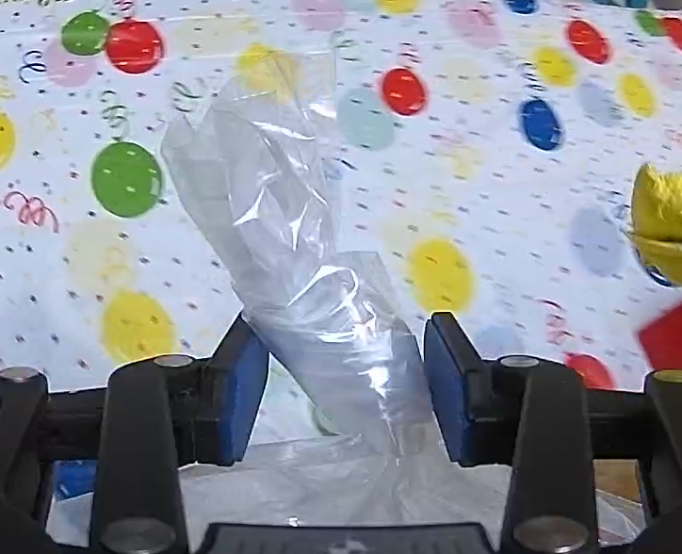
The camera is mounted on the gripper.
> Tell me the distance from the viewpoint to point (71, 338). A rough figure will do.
35 cm.
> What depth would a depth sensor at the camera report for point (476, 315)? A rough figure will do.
41 cm.
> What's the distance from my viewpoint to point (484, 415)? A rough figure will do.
10 cm.
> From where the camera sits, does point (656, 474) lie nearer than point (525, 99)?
Yep.
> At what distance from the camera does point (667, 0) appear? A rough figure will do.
100 cm.
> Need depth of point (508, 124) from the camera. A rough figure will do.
48 cm.
